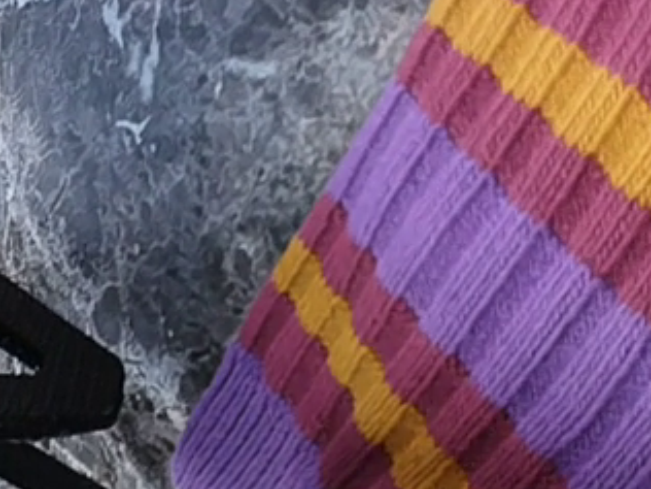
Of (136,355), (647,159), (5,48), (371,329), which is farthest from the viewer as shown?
(5,48)

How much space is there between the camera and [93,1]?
0.638ft

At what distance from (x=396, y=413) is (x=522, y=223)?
3.4cm

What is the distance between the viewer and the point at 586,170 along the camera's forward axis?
8.1cm

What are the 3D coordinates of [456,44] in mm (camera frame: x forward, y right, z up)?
(96, 19, 28)

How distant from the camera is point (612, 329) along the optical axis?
79 millimetres

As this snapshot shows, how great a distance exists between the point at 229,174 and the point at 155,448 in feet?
0.23

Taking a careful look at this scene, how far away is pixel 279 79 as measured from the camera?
133mm

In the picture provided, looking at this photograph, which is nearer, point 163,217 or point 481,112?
point 481,112

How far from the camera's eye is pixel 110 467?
18.3cm

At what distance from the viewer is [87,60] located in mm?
195

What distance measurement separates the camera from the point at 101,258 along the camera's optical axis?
0.19 meters

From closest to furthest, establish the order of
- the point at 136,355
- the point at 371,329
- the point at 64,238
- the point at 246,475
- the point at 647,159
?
the point at 647,159 < the point at 371,329 < the point at 246,475 < the point at 136,355 < the point at 64,238

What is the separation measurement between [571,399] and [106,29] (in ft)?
0.53

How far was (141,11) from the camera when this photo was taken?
0.17m

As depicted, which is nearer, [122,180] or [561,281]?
[561,281]

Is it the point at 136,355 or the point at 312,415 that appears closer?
the point at 312,415

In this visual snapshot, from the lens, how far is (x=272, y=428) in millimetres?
123

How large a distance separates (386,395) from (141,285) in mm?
87

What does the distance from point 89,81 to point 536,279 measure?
15.2 centimetres

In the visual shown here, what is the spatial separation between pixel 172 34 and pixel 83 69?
51mm

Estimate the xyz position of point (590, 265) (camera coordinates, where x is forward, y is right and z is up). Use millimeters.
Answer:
(81, 32, -3)

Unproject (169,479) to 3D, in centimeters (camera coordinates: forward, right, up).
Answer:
(16.1, -3.7, -5.7)
